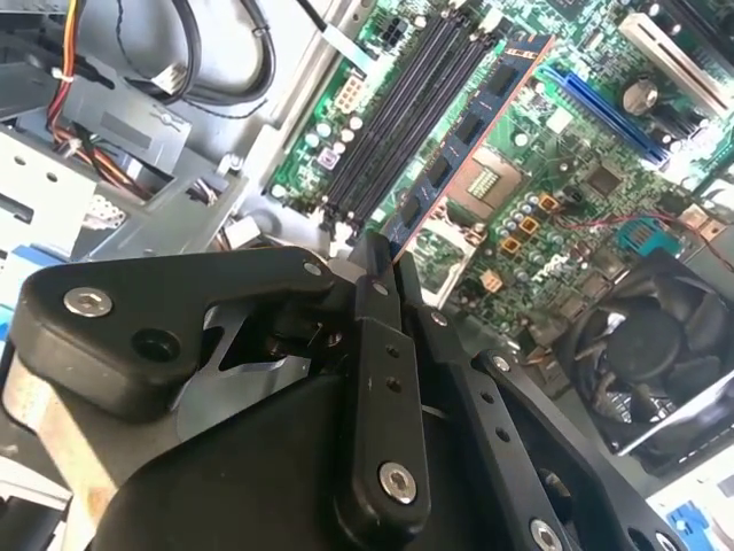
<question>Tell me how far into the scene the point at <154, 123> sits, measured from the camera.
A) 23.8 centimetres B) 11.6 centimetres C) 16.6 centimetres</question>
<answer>A</answer>
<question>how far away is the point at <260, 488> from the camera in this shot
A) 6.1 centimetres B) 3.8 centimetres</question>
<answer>A</answer>
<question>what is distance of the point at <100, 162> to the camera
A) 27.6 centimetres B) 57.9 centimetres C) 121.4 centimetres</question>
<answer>A</answer>
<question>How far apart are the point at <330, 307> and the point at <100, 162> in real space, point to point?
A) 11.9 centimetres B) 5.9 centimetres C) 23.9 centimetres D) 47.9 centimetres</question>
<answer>C</answer>
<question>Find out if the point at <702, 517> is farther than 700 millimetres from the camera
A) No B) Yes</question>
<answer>A</answer>
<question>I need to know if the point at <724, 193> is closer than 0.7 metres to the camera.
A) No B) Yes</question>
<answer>B</answer>
